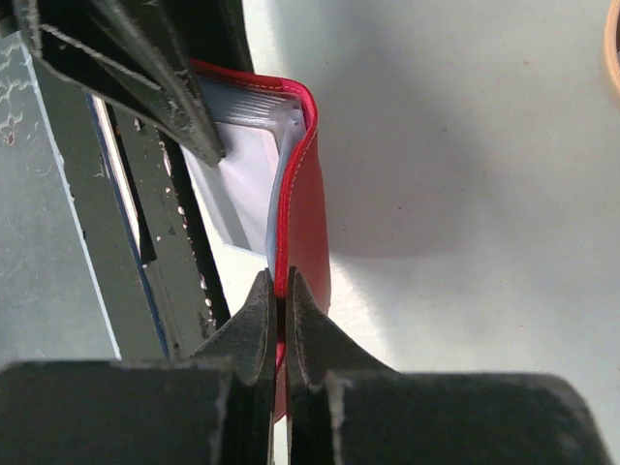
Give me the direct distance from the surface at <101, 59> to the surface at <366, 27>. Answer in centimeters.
It's about 12 centimeters.
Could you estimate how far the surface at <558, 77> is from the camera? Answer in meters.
It's about 0.17 meters away.
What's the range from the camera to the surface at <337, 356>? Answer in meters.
Roughly 0.08 meters from the viewpoint.
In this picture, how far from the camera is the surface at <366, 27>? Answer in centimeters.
I'd estimate 20 centimeters.
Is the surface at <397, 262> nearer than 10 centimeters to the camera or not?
No.
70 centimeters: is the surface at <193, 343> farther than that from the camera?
No.
